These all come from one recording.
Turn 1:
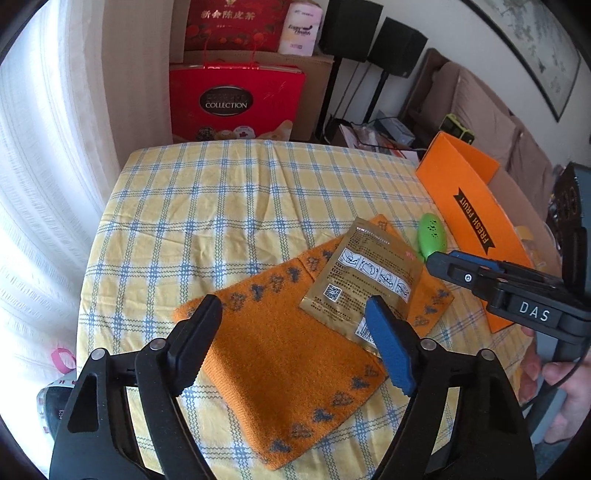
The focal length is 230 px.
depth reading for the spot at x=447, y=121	62 centimeters
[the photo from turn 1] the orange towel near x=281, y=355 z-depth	14 centimeters
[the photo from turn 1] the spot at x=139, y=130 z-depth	29 centimeters
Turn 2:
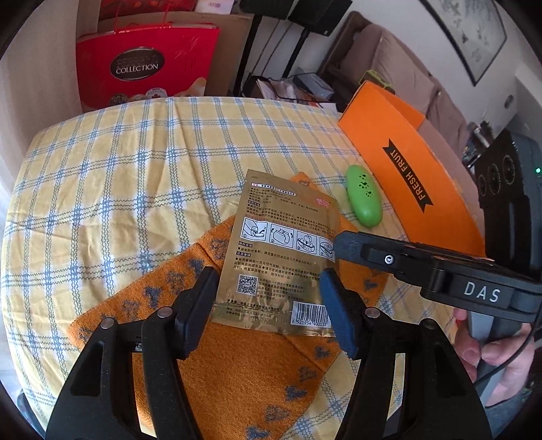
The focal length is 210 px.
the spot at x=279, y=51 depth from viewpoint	70 centimeters
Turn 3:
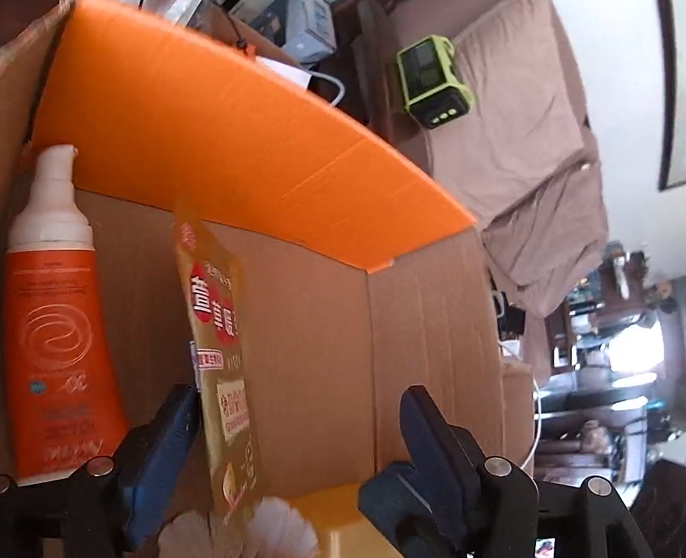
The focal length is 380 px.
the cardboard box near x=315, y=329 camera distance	23 centimeters
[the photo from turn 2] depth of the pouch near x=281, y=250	14 centimeters
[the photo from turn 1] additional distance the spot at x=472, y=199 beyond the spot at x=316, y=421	12 centimeters
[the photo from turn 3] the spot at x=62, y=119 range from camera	9 centimeters
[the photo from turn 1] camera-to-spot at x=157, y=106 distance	29 centimeters
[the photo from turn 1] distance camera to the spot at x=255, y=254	19 centimeters
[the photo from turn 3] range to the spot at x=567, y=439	190 centimeters
